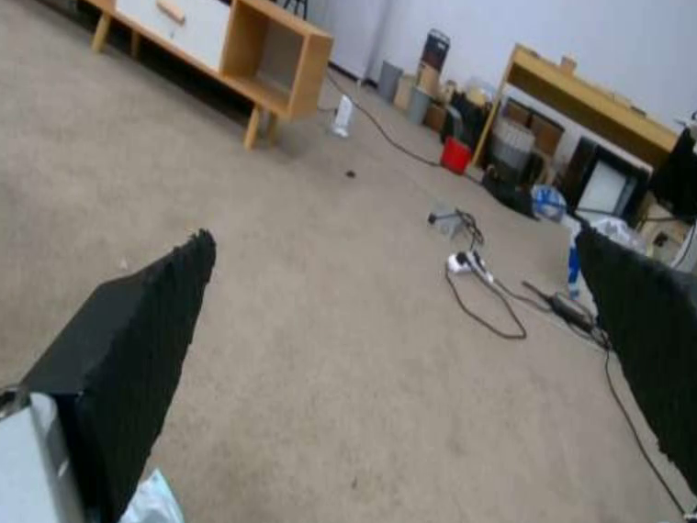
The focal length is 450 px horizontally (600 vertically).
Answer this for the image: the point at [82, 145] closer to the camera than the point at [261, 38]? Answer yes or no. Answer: Yes
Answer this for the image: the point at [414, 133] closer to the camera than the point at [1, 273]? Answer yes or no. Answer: No
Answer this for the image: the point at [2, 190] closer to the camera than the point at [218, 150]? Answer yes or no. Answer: Yes
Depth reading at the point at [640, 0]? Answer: 394 cm
